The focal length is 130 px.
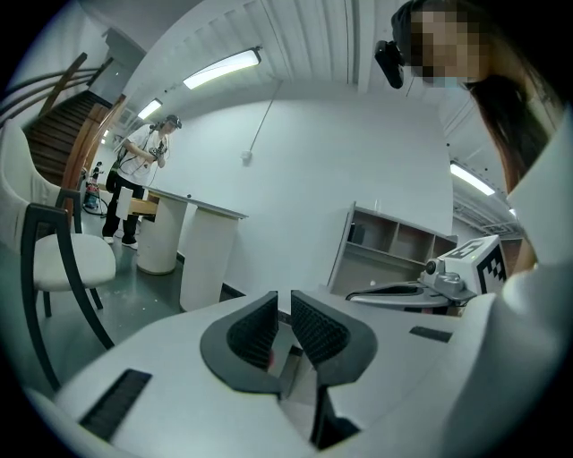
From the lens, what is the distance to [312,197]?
40.25 inches

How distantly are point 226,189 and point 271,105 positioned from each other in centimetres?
112.6

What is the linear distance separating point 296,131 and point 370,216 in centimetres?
100.1

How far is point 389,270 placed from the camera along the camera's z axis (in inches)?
31.35

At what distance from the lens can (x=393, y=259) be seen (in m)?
0.775

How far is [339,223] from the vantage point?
3.111ft

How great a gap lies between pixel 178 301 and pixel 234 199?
3.185 ft

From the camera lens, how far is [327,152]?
1030mm

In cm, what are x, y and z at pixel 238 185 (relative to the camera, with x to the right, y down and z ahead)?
(-44.3, -39.3, 122.0)

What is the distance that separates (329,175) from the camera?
3.295 feet

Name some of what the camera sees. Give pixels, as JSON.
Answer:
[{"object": "person", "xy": [134, 183]}]

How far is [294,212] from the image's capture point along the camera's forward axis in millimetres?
1050

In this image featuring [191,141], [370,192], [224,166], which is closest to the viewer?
[370,192]

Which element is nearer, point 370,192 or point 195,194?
point 370,192

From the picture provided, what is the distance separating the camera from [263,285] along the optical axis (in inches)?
41.40

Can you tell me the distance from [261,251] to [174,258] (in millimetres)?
893

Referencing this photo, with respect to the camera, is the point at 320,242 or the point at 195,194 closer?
the point at 320,242

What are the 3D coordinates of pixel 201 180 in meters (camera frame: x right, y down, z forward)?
(-0.958, -0.538, 1.373)
